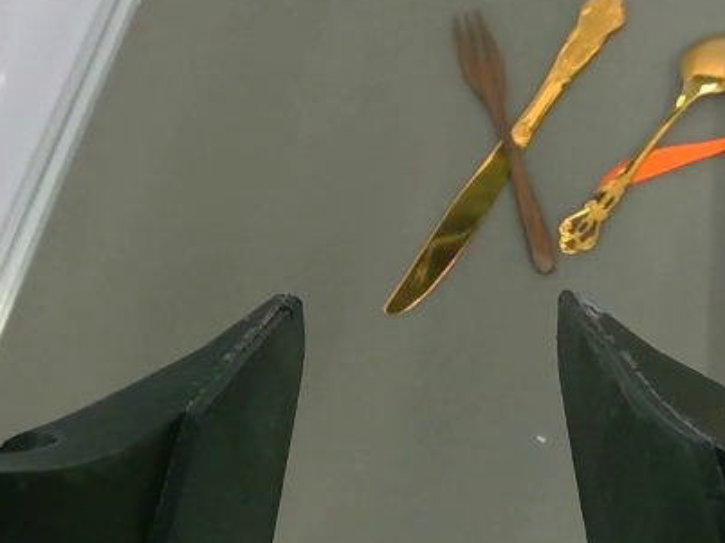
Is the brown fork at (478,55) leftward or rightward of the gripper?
right
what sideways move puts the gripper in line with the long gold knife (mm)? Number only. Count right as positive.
103
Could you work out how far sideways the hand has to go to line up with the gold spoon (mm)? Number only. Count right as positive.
162
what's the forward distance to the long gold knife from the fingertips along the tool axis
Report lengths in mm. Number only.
277
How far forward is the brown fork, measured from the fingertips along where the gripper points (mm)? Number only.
264
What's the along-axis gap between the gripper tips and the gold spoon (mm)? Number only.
236
